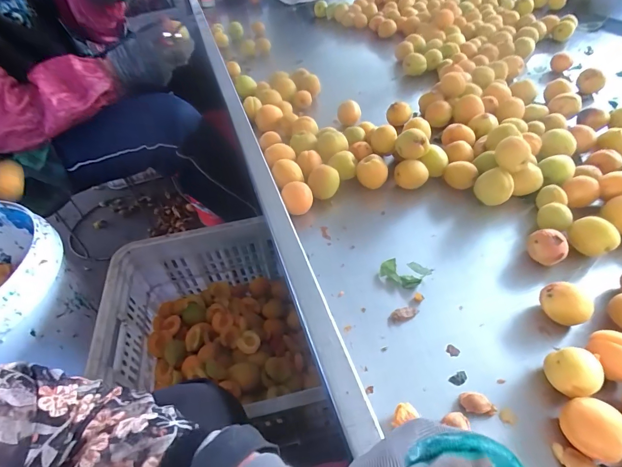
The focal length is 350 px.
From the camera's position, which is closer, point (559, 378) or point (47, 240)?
point (559, 378)

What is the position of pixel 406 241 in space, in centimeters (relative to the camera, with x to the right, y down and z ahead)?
(12.3, 1.0, 44.7)

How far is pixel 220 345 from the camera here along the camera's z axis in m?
0.637

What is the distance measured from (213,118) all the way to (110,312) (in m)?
0.389

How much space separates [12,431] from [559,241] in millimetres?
491

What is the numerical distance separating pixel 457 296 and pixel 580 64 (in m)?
0.657

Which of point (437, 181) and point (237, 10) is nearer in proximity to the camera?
point (437, 181)

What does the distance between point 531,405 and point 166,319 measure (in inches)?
25.17

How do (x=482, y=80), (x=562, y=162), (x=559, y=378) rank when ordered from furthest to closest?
(x=482, y=80)
(x=562, y=162)
(x=559, y=378)

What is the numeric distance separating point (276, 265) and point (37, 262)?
42.3 centimetres

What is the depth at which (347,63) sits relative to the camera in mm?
1121

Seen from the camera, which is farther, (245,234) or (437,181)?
(245,234)

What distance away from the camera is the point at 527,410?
0.306m

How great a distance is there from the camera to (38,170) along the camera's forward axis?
0.616m

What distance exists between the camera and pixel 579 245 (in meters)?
0.396

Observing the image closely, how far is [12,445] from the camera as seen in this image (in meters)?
0.185

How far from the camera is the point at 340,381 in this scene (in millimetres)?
276

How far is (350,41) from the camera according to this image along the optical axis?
1.041 metres

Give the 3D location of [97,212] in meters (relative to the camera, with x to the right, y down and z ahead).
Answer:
(-0.668, -0.065, 1.079)

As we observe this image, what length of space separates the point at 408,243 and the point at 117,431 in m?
0.354

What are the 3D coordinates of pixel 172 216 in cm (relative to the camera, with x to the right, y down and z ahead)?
(-42.1, -5.2, 105.2)

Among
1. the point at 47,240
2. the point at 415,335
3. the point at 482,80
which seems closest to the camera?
the point at 415,335

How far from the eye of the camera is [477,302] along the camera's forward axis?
37.9 centimetres
